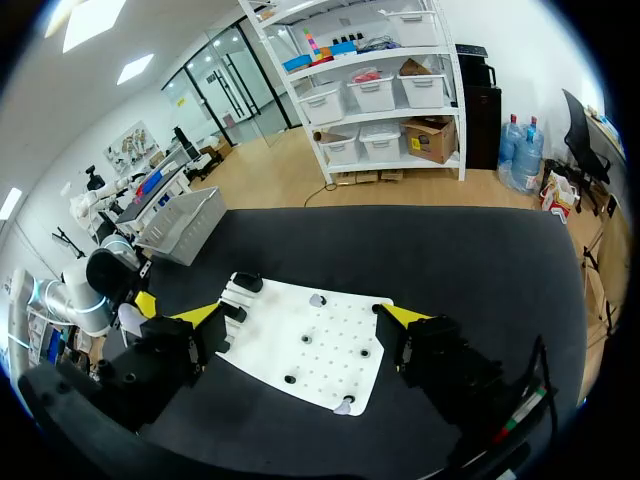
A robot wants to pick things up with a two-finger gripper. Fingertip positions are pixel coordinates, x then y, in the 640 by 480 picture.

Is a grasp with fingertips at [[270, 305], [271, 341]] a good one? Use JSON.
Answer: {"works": false, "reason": "misses"}

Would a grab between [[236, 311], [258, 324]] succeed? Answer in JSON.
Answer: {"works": true}

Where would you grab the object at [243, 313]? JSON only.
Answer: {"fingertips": [[231, 328], [261, 307]]}

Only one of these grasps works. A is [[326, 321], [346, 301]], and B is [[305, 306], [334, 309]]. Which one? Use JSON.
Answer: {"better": "B", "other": "misses"}

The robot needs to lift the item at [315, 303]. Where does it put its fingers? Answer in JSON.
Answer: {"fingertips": [[311, 309], [330, 300]]}

